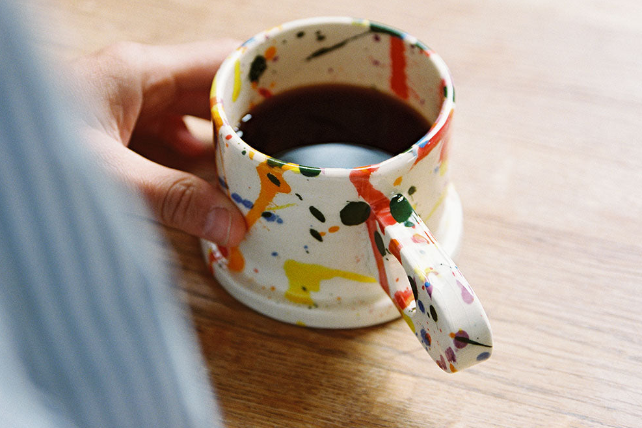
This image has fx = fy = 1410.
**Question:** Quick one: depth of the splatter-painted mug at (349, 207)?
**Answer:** Roughly 18.4 inches.

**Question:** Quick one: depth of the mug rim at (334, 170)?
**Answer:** Roughly 18.1 inches.

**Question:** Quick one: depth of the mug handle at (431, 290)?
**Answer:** Roughly 17.2 inches.

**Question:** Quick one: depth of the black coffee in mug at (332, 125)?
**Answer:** Roughly 21.0 inches.

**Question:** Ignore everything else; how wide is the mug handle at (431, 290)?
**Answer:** Roughly 0.9 inches.

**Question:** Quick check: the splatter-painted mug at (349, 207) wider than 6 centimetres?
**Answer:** yes

